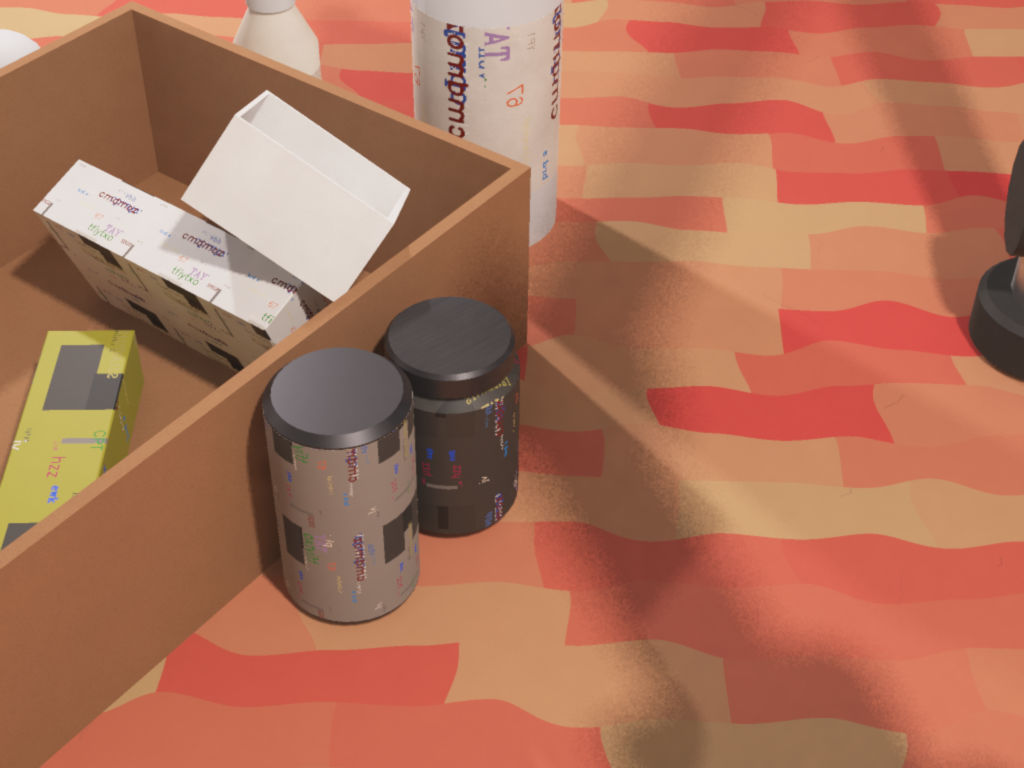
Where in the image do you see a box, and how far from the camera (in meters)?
[175,268], 0.809 meters

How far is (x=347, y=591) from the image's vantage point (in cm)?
72.5

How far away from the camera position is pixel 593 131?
107.3 centimetres

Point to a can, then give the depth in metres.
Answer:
(344, 482), 0.678 metres

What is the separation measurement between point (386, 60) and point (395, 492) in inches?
20.78

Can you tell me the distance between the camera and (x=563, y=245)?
97.4 centimetres

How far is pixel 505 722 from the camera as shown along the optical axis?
70.3 centimetres

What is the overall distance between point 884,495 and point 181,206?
474 millimetres

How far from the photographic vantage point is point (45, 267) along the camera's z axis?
0.95m

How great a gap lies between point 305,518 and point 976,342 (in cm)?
41.7

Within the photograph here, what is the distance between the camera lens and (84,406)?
2.595 ft

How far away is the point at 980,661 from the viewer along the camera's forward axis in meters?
0.73

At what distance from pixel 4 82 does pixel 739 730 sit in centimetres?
54.3

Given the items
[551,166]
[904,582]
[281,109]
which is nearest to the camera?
[904,582]

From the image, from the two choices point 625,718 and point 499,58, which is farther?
point 499,58

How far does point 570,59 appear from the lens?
45.10 inches

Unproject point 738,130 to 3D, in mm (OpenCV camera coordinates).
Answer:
(155, -174, 1076)

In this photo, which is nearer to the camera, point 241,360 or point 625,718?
point 625,718

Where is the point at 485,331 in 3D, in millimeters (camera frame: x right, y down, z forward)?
(-13, -25, 741)
